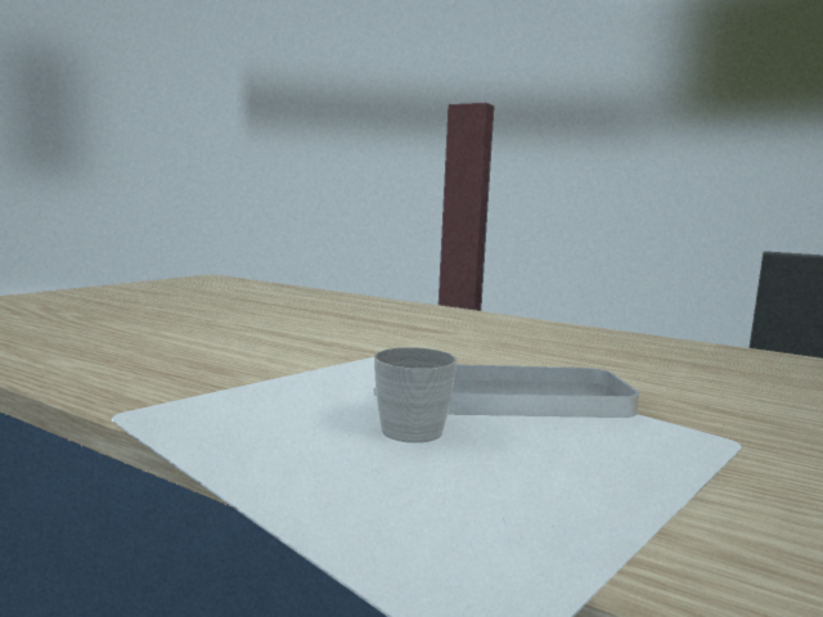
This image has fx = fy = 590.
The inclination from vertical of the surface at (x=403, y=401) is 7 deg.
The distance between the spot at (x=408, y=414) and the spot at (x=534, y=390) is 0.19 m.
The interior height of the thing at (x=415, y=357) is 0.06 m.
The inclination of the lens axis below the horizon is 10 deg.
